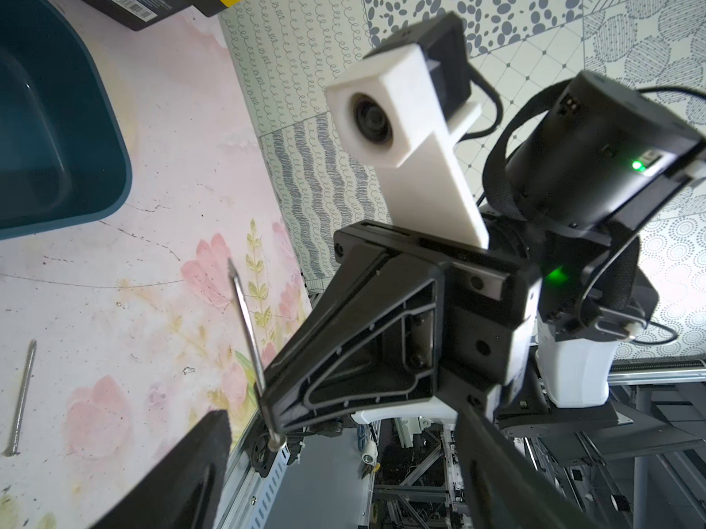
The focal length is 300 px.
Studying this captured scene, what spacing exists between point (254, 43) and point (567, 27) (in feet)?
1.899

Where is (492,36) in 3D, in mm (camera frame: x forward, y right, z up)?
(528, 246, 379)

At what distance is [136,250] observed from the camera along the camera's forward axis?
0.321m

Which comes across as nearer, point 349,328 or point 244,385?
point 349,328

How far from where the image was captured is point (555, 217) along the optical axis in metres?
0.162

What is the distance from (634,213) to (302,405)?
0.623ft

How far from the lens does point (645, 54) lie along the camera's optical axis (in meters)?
0.497

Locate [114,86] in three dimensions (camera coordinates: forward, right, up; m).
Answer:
(0.321, -0.269, 0.188)

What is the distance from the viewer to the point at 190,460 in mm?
73

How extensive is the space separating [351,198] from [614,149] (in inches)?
22.68

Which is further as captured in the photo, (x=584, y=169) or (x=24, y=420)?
(x=24, y=420)

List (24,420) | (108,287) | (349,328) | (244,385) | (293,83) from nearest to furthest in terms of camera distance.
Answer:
1. (349,328)
2. (24,420)
3. (108,287)
4. (244,385)
5. (293,83)

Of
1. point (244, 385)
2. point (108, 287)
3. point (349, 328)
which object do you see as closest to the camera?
point (349, 328)

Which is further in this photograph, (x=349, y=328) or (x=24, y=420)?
(x=24, y=420)

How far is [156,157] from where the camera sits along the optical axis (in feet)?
1.192

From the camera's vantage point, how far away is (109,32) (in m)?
0.324

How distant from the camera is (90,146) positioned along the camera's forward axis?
0.823 feet

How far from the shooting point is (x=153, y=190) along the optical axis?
0.352m

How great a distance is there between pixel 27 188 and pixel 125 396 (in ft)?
0.635

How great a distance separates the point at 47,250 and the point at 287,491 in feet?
1.589

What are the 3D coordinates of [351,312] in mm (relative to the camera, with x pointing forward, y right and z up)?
(120, -1, -18)

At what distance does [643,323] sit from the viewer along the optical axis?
0.639ft

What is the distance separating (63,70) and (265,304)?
1.267 ft
